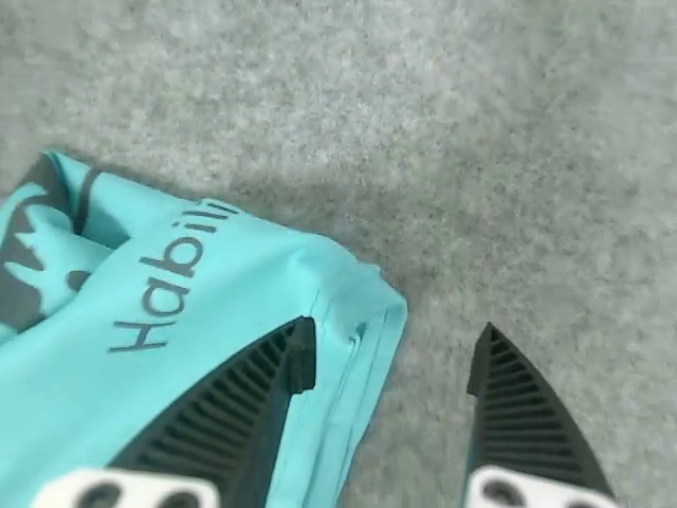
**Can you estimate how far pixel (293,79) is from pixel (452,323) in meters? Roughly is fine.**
The real-world distance between pixel (452,323) and pixel (293,79) is approximately 0.12 m.

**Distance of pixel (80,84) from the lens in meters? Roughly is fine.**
Relative to the camera, pixel (80,84) sits at a depth of 0.18 m.

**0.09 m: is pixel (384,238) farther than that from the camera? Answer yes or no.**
Yes.

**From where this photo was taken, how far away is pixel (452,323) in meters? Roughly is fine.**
Looking through the camera, pixel (452,323) is about 0.20 m away.

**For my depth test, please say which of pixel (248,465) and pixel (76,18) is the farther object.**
Given pixel (248,465) and pixel (76,18), the farther one from the lens is pixel (76,18).

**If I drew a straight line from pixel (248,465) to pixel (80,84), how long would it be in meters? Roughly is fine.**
Pixel (248,465) and pixel (80,84) sit about 0.17 m from each other.

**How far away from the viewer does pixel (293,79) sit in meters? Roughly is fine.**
Seen from the camera, pixel (293,79) lies at a depth of 0.19 m.

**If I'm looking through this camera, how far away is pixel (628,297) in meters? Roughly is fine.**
Pixel (628,297) has a depth from the camera of 0.21 m.

